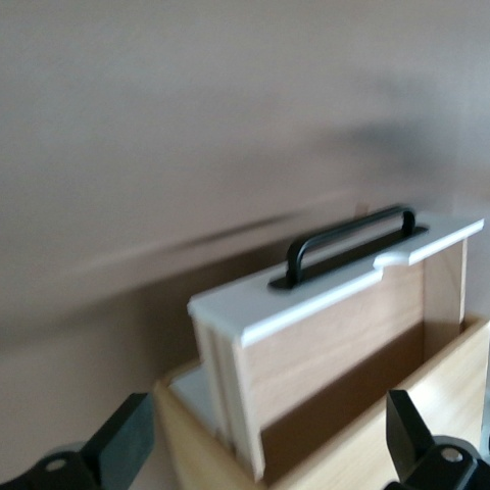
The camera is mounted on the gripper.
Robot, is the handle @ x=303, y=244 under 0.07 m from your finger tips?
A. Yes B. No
B
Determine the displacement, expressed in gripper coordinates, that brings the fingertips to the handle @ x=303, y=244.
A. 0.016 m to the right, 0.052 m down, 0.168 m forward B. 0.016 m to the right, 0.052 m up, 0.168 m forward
B
